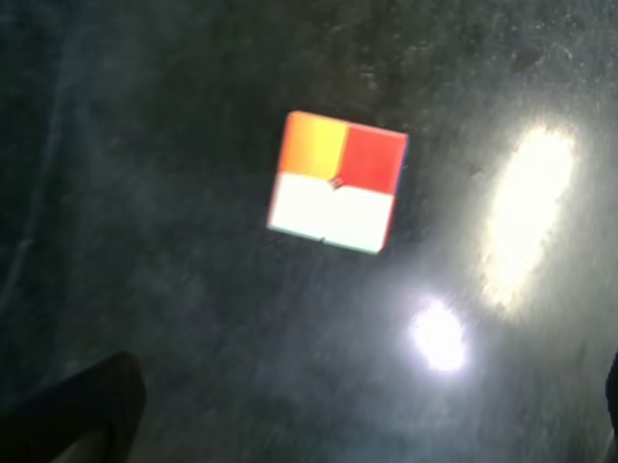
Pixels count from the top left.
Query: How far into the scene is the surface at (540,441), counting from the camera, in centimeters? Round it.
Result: 23 centimeters
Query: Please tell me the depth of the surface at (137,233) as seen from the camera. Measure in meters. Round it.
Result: 0.26 meters
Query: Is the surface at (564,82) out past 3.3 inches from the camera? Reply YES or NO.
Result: YES
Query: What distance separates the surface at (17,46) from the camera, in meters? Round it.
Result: 0.25 meters
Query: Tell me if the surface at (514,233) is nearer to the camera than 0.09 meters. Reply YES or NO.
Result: NO
